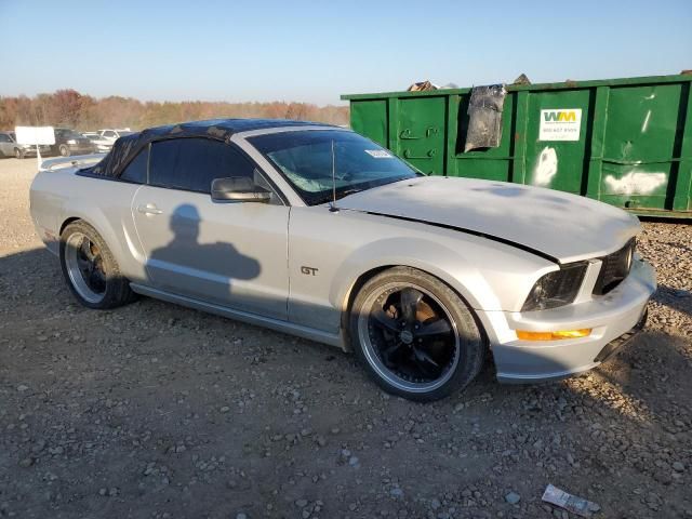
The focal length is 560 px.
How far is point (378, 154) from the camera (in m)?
4.496
